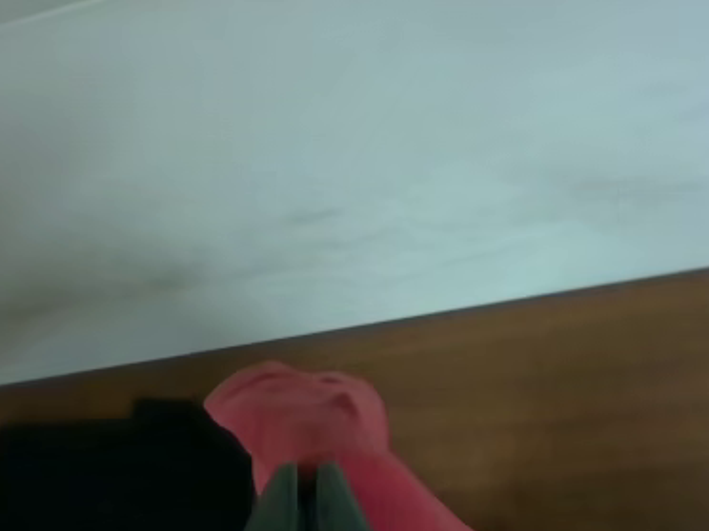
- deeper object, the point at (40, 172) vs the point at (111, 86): the point at (40, 172)
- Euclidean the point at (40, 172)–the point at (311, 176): 16.0 centimeters
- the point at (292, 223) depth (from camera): 41.9 centimeters
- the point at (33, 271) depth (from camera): 43.6 centimeters
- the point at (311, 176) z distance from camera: 38.0 centimeters
